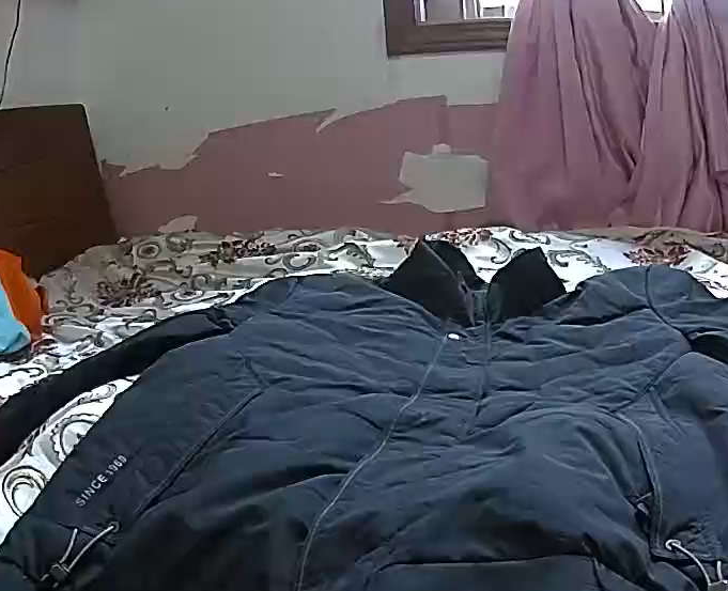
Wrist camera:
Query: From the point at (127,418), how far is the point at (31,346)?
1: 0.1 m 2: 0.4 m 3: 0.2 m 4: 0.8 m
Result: 4
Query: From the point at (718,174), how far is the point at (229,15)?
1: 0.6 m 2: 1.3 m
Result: 2
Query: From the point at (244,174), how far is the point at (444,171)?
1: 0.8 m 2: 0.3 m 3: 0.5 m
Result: 3
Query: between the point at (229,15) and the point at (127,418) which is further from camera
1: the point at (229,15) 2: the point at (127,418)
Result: 1
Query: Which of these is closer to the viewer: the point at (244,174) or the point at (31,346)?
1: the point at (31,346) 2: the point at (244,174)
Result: 1
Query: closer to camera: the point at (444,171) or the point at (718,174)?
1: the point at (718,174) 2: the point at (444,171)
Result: 1
